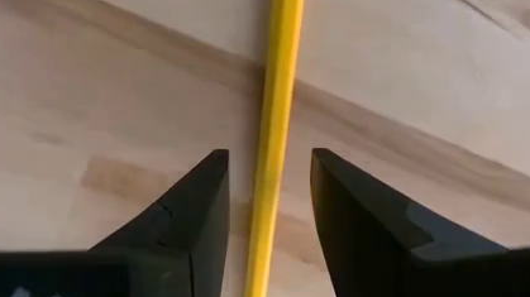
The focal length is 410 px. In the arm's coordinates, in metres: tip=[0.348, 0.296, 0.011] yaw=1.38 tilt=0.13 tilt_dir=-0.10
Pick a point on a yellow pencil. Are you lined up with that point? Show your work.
Yellow pencil: pixel (276, 57)
Going straight down, the gripper lands at: (272, 141)
Gap right in the picture ≈ 0.000 m
Gap up in the picture ≈ 0.025 m
Picture right, in the arm's axes = (cos(yaw), sin(yaw)) = (cos(1.38), sin(1.38)) = (0.190, 0.982)
Picture up, in the arm's axes = (-sin(yaw), cos(yaw)) = (-0.982, 0.190)
Move = gap right × picture right + gap up × picture up = 0.000 × (0.190, 0.982) + 0.025 × (-0.982, 0.190) = (-0.025, 0.005) m
Target = tip + move = (0.348, 0.296) + (-0.025, 0.005) = (0.323, 0.301) m
Distance to move = √((-0.025)² + 0.005²) = 0.025 m
Lined up (within 0.02 m)? 0.025 ≥ 0.02, so no
